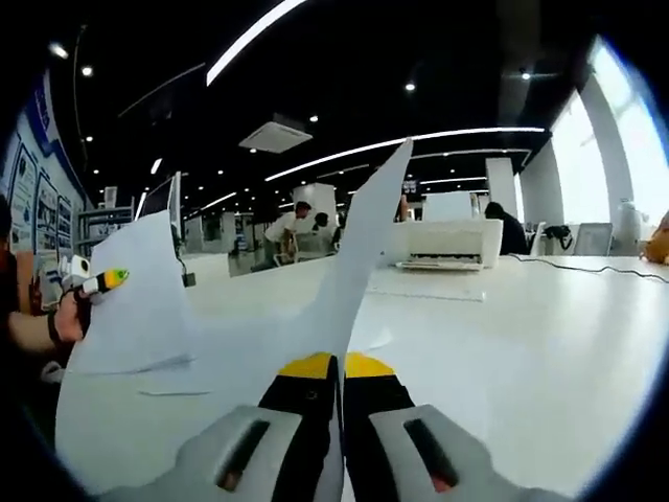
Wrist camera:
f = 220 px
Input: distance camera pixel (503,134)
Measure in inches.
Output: 119.6
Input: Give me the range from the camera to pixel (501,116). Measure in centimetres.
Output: 234.2
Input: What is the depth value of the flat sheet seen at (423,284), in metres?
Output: 0.464
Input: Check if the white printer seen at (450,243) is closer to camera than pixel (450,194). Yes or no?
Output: Yes.
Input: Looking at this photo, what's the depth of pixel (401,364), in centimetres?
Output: 19.0
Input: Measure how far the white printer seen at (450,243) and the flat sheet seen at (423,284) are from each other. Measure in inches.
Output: 9.9
